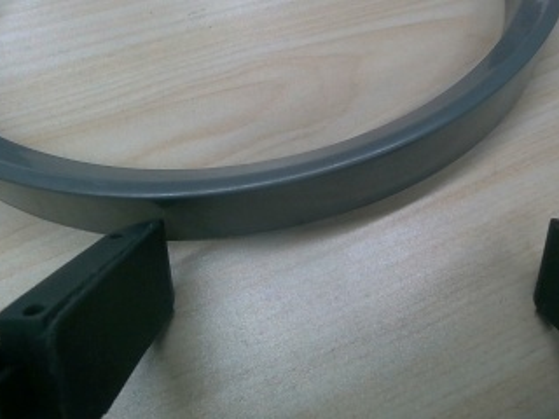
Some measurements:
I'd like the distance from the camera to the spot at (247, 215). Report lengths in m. around 0.097 m
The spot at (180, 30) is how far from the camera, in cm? around 14.6 cm
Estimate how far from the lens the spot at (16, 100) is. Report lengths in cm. around 13.4 cm
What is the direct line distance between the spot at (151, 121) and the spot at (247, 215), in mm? around 54 mm
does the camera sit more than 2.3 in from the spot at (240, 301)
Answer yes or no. yes
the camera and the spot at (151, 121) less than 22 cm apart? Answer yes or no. yes
